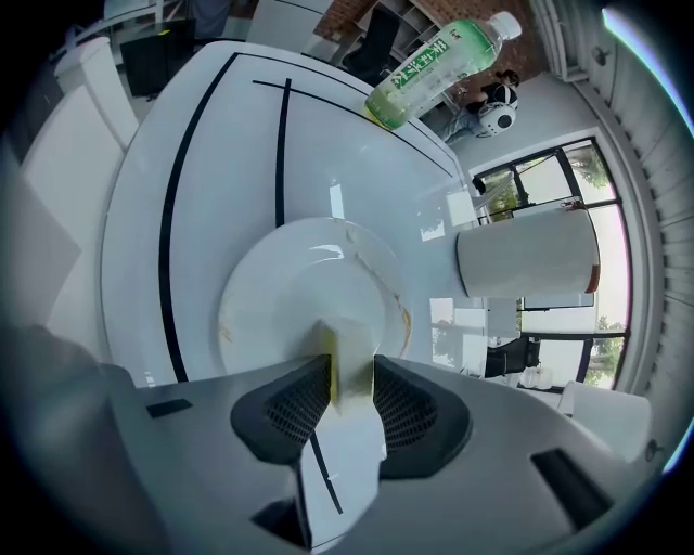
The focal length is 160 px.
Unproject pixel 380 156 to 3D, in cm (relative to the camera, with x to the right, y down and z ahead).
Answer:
(3.6, -13.6, 15.8)

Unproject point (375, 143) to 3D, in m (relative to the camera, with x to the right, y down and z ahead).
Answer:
(0.032, -0.155, 0.157)

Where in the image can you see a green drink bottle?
(434, 65)

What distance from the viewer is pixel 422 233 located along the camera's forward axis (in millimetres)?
183

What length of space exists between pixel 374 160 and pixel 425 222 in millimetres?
95

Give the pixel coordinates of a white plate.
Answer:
(285, 287)

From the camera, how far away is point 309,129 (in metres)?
0.120

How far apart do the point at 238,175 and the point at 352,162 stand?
4.06 inches

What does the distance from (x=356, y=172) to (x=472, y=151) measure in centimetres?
324.4

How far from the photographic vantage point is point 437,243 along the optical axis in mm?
202

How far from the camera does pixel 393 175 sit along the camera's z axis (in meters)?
0.165

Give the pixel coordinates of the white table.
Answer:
[142, 216]

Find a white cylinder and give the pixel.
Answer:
[526, 267]

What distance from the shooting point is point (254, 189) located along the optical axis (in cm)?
9.7

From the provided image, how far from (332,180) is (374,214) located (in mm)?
49

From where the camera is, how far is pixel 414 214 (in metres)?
0.178

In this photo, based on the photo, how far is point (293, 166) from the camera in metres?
0.111

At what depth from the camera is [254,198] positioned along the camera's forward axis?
0.316ft
